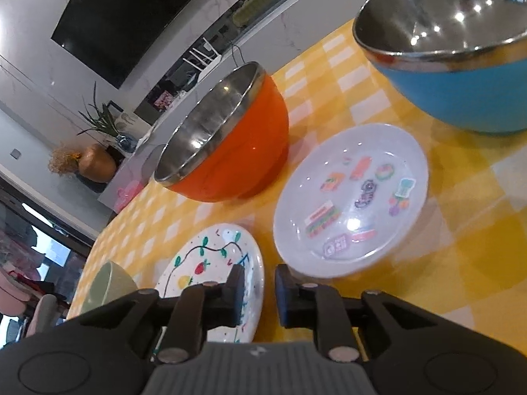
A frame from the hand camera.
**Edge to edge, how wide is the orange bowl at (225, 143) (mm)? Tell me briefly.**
The true width of the orange bowl at (225, 143) is 102mm.

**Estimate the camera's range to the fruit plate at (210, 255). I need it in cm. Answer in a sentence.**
From where the picture was taken, the fruit plate at (210, 255) is about 19.8cm away.

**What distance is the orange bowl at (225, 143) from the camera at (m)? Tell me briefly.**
The depth of the orange bowl at (225, 143) is 0.174m.

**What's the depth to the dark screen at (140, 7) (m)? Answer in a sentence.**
In this image, the depth of the dark screen at (140, 7) is roughly 1.272m.

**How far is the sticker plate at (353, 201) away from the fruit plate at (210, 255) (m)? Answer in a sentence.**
The actual distance between the sticker plate at (353, 201) and the fruit plate at (210, 255) is close to 0.104m.

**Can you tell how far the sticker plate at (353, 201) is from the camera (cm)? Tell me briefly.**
The depth of the sticker plate at (353, 201) is 15.2cm.

